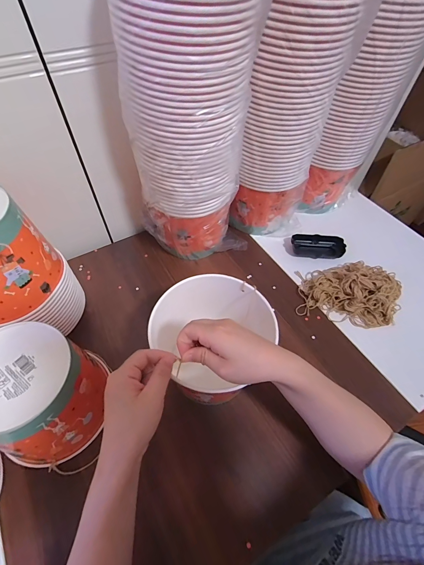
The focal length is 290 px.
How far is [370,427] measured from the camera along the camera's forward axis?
13.24 inches

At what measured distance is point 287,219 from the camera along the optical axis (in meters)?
0.62

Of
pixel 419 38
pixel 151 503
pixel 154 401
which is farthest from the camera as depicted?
pixel 419 38

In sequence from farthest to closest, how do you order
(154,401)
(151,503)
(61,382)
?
(151,503) > (61,382) > (154,401)

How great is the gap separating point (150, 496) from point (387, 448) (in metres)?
0.30

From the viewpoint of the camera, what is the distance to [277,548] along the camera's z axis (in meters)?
0.42

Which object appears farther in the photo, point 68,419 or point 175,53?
point 68,419

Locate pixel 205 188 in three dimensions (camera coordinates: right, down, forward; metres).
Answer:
(-0.011, -0.142, 0.432)

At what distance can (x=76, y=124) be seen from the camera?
444 millimetres

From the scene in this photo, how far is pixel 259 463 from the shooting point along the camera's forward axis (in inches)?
15.55

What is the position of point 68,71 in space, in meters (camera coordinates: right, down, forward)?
(-0.197, -0.291, 0.393)

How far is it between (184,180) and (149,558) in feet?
1.59

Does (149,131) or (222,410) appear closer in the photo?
(149,131)

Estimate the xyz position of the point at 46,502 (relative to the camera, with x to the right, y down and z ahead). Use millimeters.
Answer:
(-207, 276, 358)

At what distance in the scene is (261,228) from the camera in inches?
24.77

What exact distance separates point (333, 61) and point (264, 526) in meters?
0.60

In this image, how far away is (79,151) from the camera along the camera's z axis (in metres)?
0.47

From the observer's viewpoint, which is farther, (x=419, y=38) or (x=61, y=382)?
(x=419, y=38)

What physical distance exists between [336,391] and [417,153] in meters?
1.40

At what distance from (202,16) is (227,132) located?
0.416ft

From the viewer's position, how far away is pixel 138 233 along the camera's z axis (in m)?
0.64

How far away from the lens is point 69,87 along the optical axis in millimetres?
406

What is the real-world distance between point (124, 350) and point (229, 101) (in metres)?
0.40
